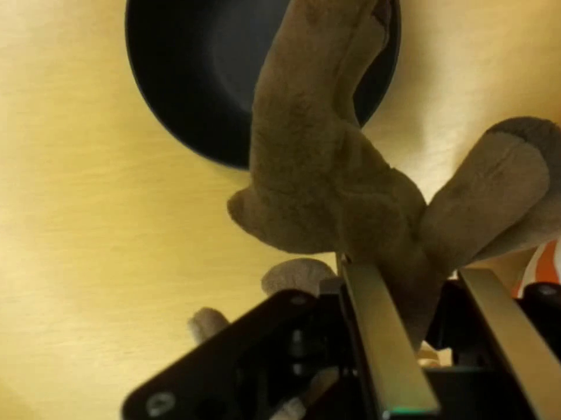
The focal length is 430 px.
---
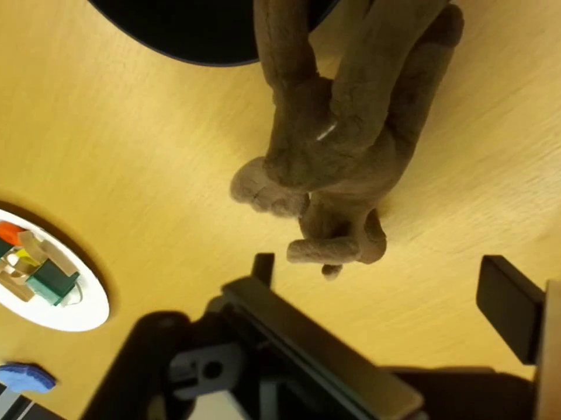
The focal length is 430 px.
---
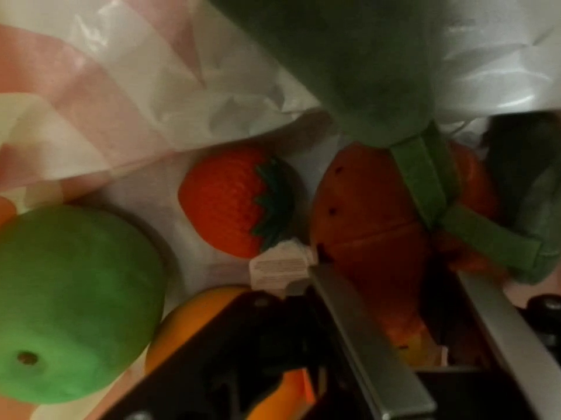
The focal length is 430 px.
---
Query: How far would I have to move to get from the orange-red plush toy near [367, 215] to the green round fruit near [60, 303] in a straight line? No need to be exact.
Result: 12 cm
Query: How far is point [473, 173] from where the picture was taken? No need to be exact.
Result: 14 cm
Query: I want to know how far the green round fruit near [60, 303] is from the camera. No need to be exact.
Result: 17 cm
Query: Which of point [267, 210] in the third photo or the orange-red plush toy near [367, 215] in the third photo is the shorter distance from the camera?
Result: the orange-red plush toy near [367, 215] in the third photo
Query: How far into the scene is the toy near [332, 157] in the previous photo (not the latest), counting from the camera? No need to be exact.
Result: 19 cm
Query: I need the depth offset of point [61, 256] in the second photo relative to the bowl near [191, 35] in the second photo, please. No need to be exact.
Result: 28 cm
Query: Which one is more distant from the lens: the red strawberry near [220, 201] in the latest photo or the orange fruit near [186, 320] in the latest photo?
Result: the orange fruit
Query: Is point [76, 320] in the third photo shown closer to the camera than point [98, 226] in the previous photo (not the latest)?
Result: yes
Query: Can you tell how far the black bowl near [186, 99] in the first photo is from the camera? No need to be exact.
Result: 31 cm
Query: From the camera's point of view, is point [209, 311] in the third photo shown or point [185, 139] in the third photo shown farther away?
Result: point [209, 311] in the third photo shown
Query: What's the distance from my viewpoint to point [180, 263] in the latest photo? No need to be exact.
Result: 22 cm
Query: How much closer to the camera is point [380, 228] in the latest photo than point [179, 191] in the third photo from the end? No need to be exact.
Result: 23 cm
